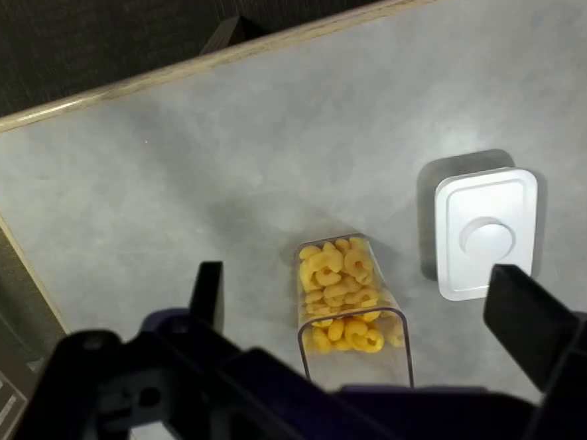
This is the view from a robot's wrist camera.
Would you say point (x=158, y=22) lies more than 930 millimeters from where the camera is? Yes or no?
Yes

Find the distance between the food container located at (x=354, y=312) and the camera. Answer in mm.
462 millimeters

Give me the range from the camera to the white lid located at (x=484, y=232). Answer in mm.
564 millimeters

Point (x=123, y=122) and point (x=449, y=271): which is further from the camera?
Point (x=449, y=271)

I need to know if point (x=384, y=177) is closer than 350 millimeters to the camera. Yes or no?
No

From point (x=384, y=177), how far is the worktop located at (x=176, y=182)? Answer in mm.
236 millimeters

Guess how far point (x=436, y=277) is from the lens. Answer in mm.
625 millimeters

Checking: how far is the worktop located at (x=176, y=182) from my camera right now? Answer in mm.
547 millimeters

